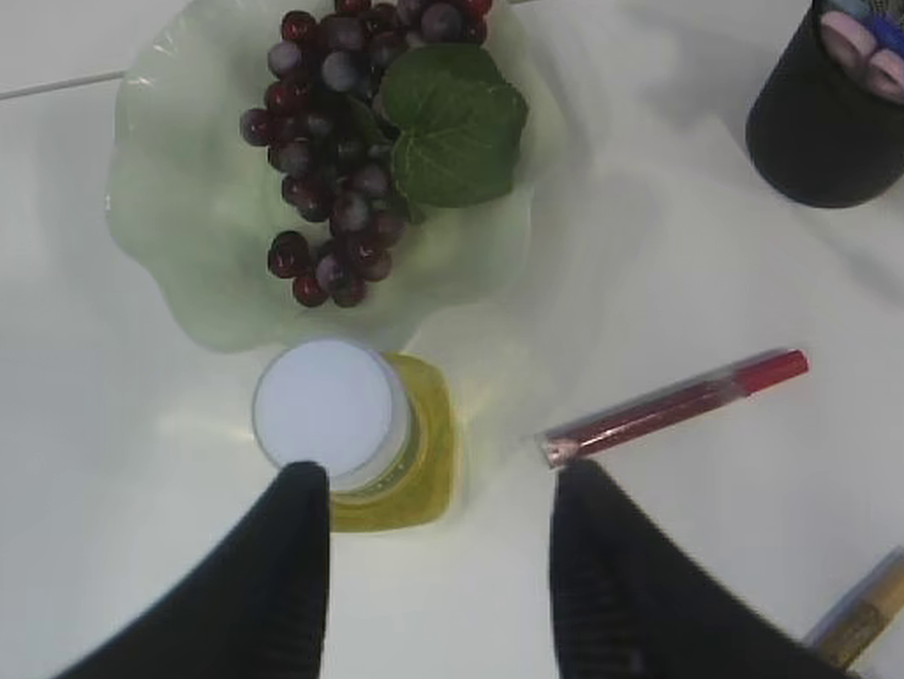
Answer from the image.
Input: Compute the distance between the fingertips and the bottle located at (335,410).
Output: 4.3 in
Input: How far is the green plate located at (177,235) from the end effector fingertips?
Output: 13.3 in
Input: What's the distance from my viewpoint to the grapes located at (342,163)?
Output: 16.7 in
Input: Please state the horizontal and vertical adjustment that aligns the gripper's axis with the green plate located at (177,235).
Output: left 4.9 in, down 2.2 in
